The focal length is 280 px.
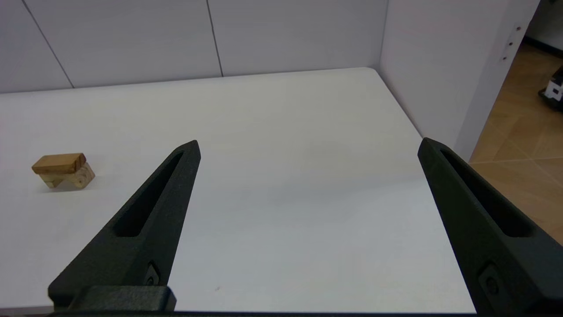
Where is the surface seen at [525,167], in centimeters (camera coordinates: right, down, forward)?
(144.6, 4.3, 167.4)

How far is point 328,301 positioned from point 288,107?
38.4 centimetres

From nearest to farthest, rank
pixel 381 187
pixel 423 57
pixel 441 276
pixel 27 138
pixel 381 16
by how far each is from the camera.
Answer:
pixel 441 276, pixel 381 187, pixel 423 57, pixel 27 138, pixel 381 16

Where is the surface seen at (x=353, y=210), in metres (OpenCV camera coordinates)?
(0.086, 0.059, 0.340)

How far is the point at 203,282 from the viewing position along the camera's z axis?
281 millimetres

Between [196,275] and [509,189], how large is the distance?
1845 millimetres

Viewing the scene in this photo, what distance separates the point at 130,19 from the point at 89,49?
13.6cm

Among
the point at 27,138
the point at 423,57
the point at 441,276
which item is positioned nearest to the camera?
the point at 441,276

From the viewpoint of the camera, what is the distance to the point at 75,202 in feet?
1.274

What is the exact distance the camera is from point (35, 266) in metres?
0.311

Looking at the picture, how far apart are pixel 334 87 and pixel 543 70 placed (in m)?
3.156

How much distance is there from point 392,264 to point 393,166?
15.8 cm

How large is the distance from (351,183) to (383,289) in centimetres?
14.5

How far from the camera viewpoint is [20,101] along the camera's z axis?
682 millimetres

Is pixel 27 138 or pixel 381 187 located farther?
pixel 27 138

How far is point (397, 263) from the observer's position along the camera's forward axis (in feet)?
0.922

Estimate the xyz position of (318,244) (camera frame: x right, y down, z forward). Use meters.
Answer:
(0.040, 0.090, 0.306)

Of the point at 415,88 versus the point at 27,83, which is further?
the point at 27,83

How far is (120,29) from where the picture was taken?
2.092ft

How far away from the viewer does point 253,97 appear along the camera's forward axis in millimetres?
609

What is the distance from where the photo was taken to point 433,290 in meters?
0.257

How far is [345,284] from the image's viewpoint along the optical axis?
10.59 inches

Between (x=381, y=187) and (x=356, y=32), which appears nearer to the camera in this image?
(x=381, y=187)
